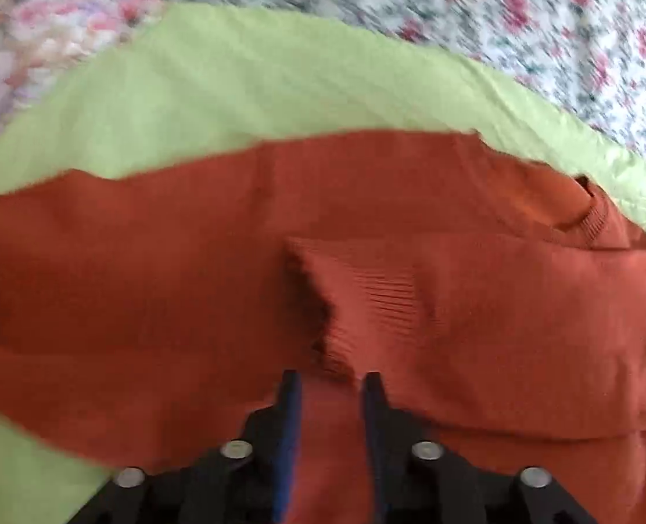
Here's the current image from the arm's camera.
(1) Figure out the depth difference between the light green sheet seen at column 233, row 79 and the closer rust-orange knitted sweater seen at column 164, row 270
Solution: 102 mm
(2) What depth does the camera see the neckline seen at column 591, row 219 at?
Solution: 242 mm
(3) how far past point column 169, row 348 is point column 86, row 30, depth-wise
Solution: 116 mm
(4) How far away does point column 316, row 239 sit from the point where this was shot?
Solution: 178 mm
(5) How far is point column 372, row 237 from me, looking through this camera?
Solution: 184 mm
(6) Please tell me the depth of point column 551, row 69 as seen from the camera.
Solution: 331 mm
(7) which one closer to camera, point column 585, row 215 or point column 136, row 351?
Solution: point column 136, row 351
